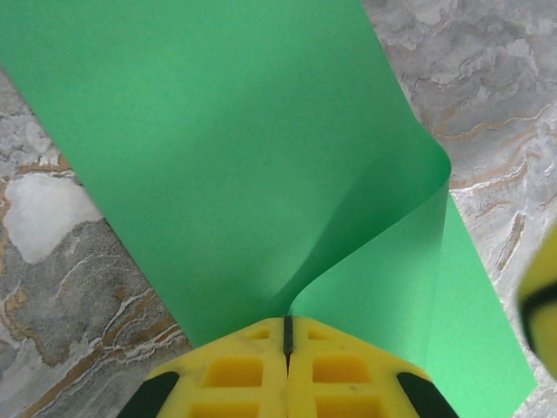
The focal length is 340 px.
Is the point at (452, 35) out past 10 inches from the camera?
No
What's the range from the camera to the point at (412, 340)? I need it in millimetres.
108 millimetres
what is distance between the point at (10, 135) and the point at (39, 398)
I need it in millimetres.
59 millimetres
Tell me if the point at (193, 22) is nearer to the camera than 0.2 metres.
Yes
